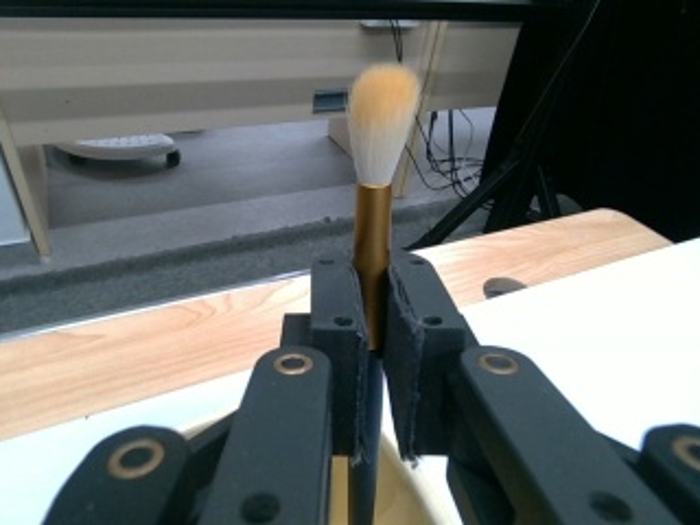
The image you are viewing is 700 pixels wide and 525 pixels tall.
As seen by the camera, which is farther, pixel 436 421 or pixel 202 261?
pixel 202 261

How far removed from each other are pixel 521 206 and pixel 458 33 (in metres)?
0.556

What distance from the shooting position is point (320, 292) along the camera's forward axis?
9.0 cm

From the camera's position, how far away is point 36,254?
47.92 inches

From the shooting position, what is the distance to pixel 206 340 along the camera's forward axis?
341 millimetres

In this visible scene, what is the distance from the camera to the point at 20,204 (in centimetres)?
113.4

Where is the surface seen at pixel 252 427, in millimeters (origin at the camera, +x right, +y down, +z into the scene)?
(-12, 20, 57)

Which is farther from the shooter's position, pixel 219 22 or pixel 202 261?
pixel 202 261

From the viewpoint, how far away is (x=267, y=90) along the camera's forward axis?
1268 mm

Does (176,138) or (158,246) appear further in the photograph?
(176,138)

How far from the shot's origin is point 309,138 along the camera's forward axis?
2006 millimetres

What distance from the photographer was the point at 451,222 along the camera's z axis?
4.705 ft

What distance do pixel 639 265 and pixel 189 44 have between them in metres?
1.057

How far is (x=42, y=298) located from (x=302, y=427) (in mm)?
1306

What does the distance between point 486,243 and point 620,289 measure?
0.408 feet

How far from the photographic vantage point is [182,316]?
1.174ft

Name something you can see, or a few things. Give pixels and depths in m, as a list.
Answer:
- brush [375,235]: 0.098 m

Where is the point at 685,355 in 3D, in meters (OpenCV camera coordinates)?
(0.251, 0.070, 0.370)
